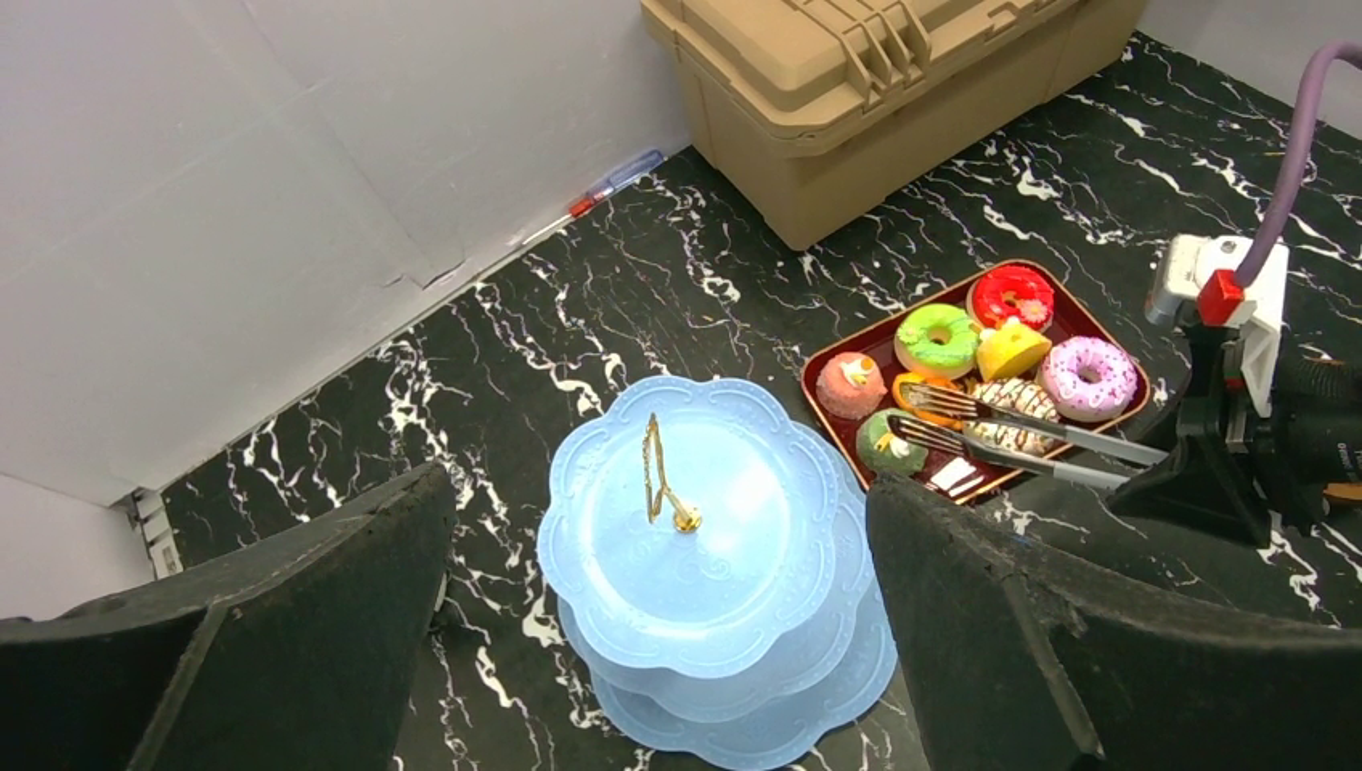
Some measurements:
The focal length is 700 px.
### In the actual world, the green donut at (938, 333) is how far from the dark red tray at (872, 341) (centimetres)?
Straight line: 6 cm.

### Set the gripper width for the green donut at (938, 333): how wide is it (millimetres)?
Around 64 mm, I'd say.

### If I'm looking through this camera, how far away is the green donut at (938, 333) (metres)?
Maybe 0.59 m.

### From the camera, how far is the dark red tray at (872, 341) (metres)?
Looks like 0.62 m.

